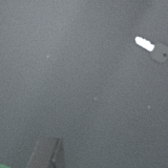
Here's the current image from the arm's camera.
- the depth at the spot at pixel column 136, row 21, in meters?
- 0.392 meters.
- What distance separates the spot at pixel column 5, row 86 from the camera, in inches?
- 17.4 inches.
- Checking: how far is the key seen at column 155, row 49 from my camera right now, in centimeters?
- 39.0 centimeters.
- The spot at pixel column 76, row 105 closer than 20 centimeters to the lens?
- No.
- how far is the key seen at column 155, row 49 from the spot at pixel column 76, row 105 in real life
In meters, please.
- 0.118 meters.
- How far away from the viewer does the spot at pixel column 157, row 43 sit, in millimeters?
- 388 millimeters.
